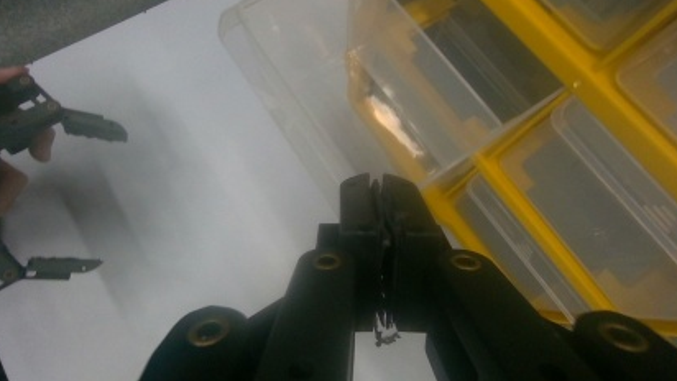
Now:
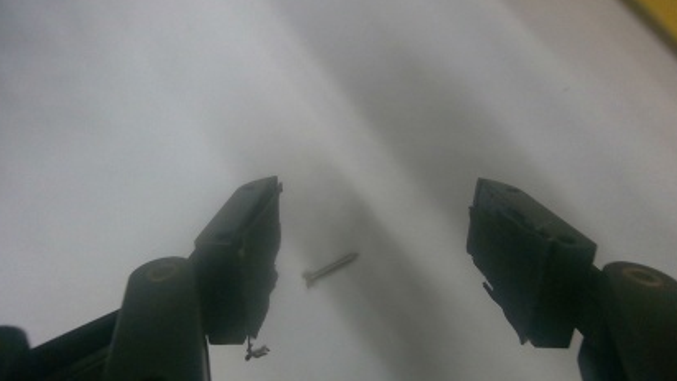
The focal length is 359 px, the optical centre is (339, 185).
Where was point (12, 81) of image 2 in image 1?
[150, 254]
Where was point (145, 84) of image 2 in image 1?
[215, 260]
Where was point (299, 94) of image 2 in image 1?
[291, 271]
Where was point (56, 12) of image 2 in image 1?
[174, 219]
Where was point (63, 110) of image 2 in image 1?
[173, 271]
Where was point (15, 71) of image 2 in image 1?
[152, 249]
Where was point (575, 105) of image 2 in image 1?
hidden
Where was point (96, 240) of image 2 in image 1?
hidden
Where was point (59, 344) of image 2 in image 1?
on the gripper
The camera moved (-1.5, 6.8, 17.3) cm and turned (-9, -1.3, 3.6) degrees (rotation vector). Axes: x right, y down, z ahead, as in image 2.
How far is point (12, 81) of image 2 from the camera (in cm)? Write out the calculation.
In image 1: (150, 254)
Lens distortion: small
With the camera's turn undone = (150, 254) rotated by (9, 1.3, -3.6) degrees = (167, 207)
Parallax in x = 167 − 12 = 155 px
Pixels from centre = 167 − 339 = -172 px
Depth = (focal length × move right − pixels from centre × move ahead) ÷ parallax = (359 × (-1.5) − (-172) × 17.3) ÷ 155 = (-538.5 − (-2975.6)) ÷ 155 = 2437.1 ÷ 155 = 15.7 cm
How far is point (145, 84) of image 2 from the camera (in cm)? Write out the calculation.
In image 1: (215, 260)
Lens distortion: small
With the camera's turn undone = (215, 260) rotated by (9, 1.3, -3.6) degrees = (230, 209)
Parallax in y = 209 − 84 = 125 px
Pixels from centre = 209 − 185 = 24 px
Depth = (focal length × move down − pixels from centre × move ahead) ÷ parallax = (359 × 6.8 − 24 × 17.3) ÷ 125 = (2441.2 − 415.2) ÷ 125 = 2026 ÷ 125 = 16.2 cm
